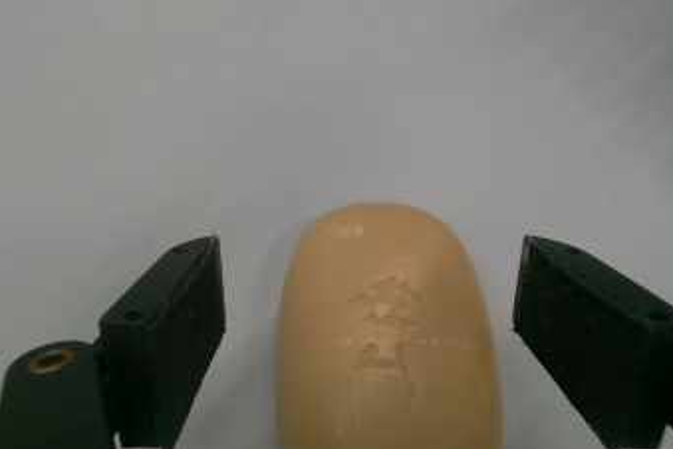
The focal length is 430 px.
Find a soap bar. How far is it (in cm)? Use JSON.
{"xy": [390, 400], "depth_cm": 9.7}
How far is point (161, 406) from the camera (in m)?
0.068
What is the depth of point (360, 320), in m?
0.107
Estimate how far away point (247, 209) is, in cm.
15.3
